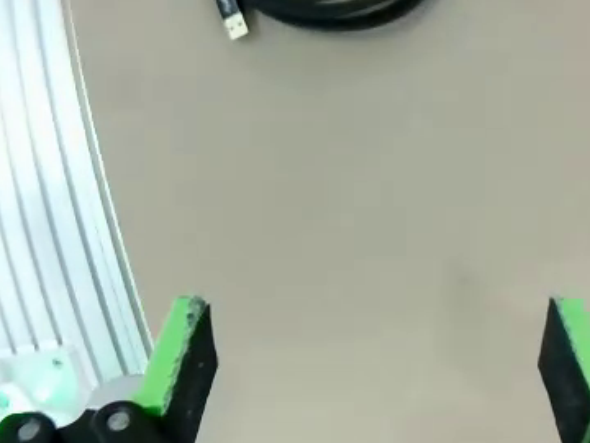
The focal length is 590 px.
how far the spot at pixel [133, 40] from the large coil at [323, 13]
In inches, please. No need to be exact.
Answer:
~5 inches.
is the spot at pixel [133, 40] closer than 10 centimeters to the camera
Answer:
No.
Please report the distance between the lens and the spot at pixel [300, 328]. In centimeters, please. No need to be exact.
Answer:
~35 centimeters.
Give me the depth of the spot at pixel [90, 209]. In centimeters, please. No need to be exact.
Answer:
~51 centimeters.
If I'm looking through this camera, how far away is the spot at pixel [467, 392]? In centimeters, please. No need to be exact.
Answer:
~34 centimeters.
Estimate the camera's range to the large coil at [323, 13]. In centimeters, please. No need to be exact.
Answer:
~31 centimeters.
